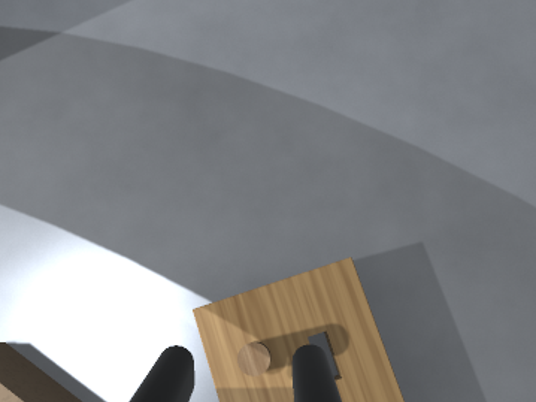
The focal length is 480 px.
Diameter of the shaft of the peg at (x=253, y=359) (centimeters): 1.6cm
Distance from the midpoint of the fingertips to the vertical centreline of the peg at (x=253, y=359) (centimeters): 0.1cm
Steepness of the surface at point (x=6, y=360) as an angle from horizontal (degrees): 90°
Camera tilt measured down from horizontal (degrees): 74°
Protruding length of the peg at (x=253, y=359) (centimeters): 1.9cm
